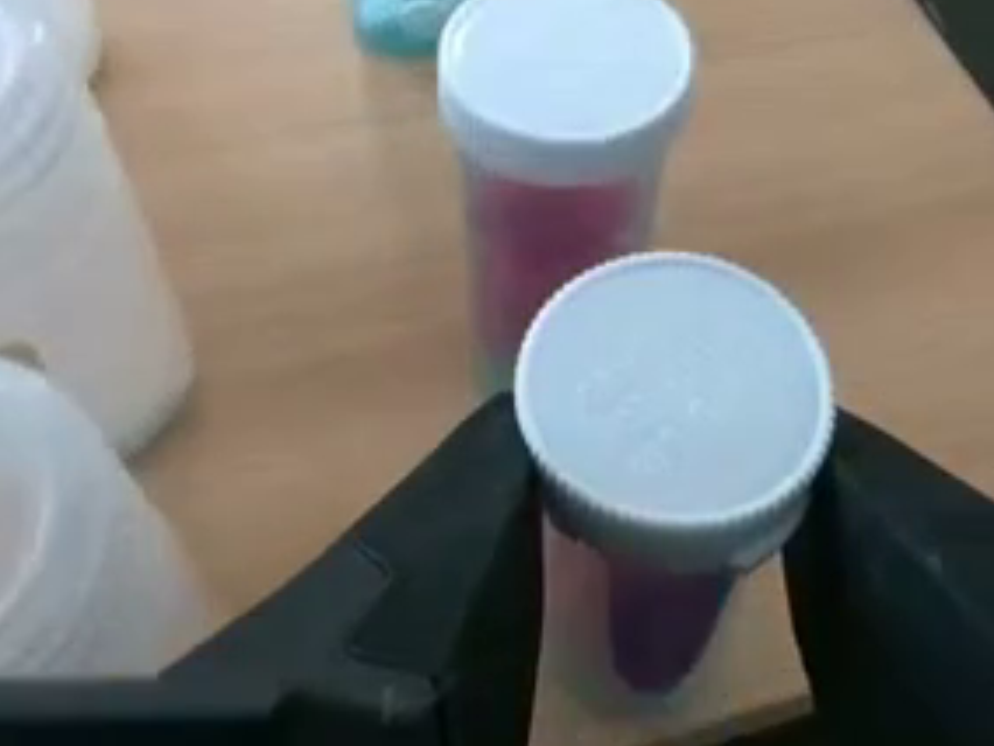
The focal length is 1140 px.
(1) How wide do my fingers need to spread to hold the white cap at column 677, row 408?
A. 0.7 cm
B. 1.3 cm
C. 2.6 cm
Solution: C
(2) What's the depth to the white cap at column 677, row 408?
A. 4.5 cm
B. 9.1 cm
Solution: B
